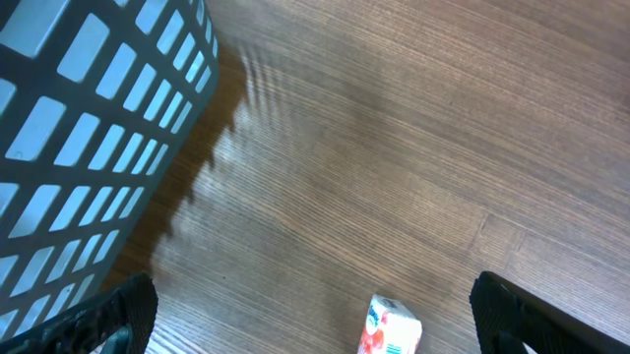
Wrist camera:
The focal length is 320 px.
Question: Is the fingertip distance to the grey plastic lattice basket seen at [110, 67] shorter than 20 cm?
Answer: Yes.

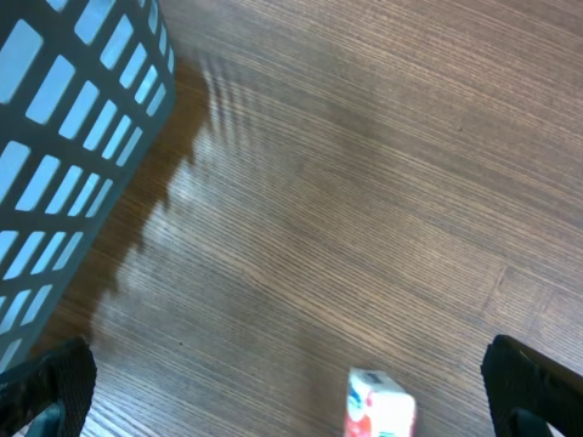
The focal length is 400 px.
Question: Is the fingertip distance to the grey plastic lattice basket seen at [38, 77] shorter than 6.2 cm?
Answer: No.

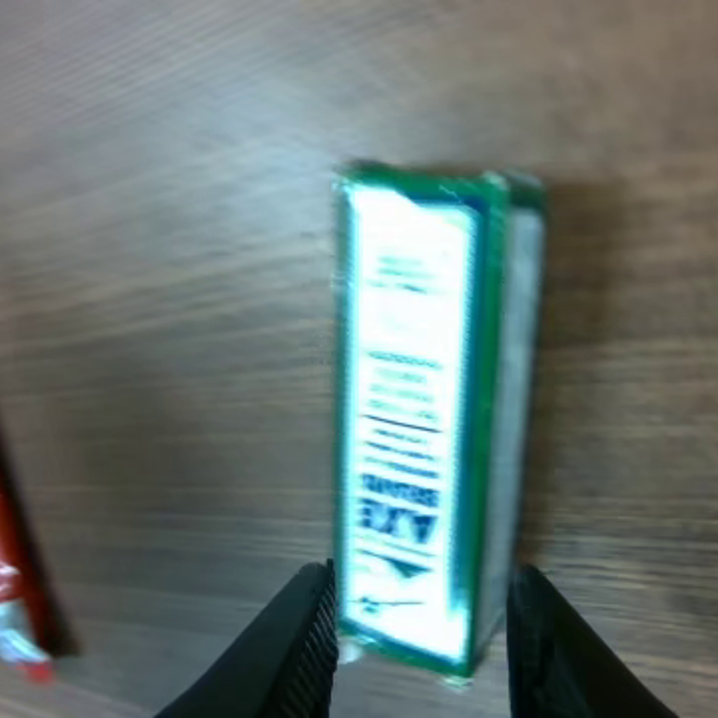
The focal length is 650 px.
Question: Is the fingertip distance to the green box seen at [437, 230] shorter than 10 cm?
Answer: Yes.

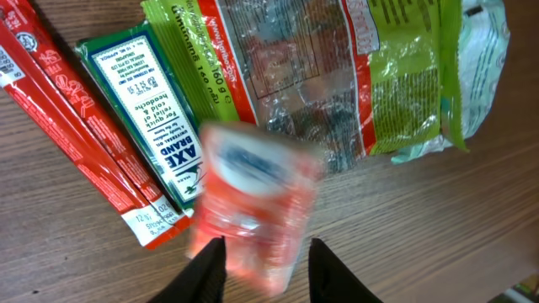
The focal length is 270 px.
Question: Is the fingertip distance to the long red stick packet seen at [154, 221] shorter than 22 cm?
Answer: Yes.

